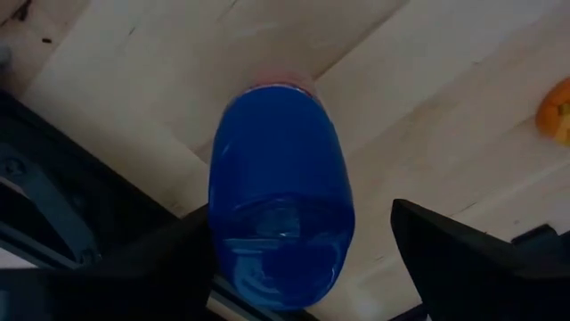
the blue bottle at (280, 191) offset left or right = Left by 0.4 inches
